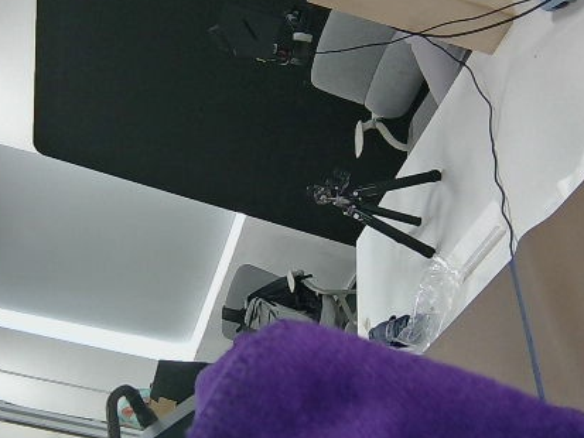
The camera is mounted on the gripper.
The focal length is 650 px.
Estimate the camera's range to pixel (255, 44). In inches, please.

54.2 in

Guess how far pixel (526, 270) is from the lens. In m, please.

0.855 m

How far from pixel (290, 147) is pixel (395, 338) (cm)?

185.1 cm

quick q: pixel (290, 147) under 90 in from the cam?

no

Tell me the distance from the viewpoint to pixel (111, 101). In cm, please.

298.5 cm

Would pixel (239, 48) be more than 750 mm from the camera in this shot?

yes

